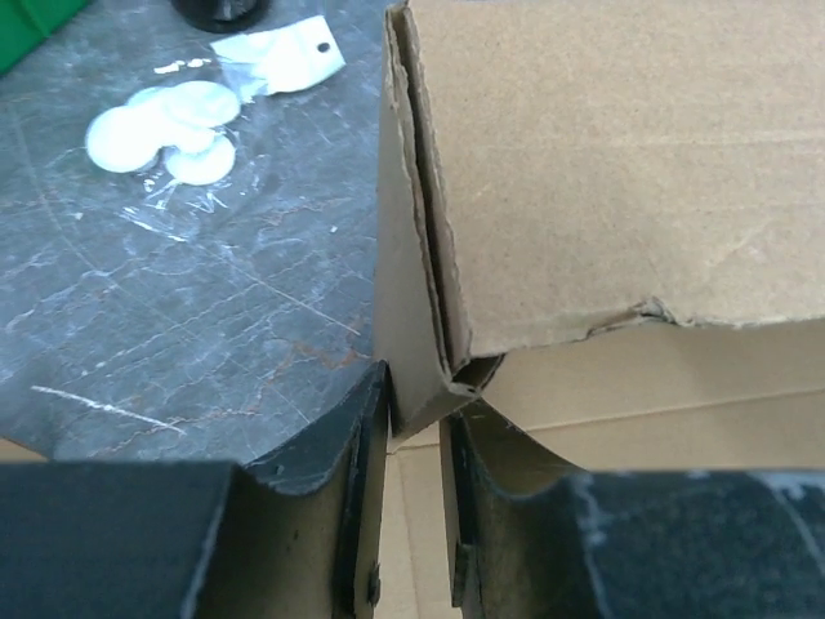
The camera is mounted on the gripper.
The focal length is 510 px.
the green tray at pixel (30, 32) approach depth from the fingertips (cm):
21
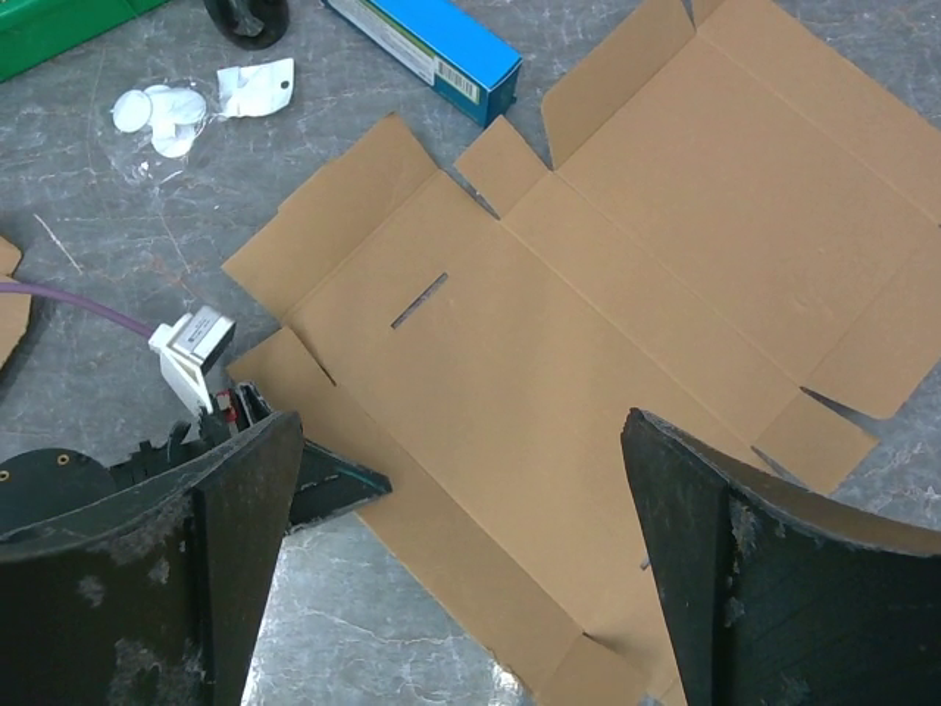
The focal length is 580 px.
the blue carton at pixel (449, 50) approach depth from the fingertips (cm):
37
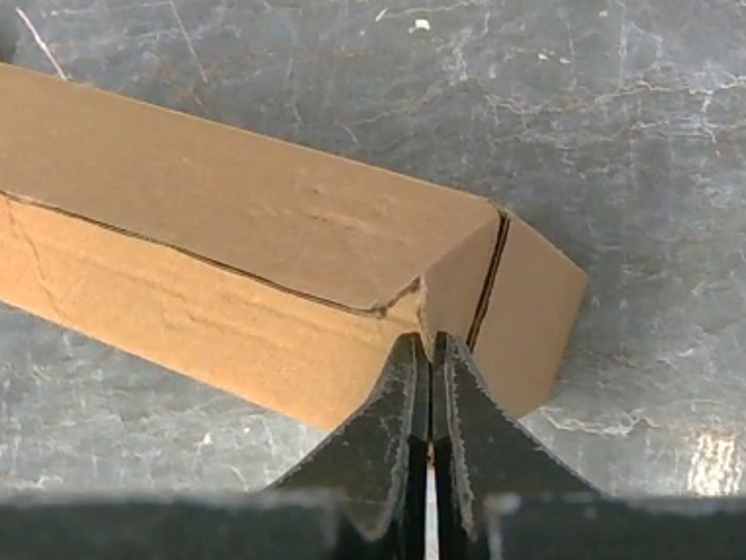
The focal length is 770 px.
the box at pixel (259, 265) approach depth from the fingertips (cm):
2
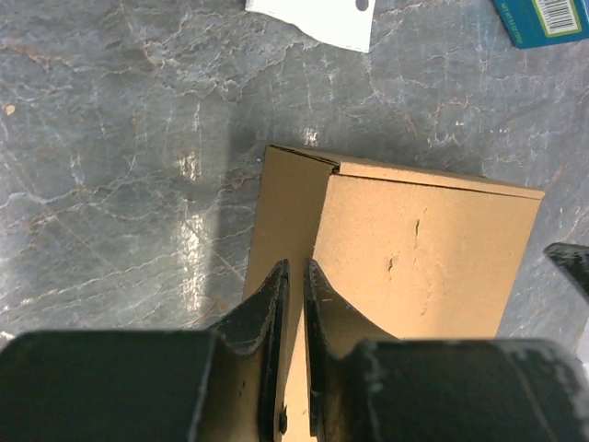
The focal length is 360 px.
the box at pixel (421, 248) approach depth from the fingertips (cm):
3
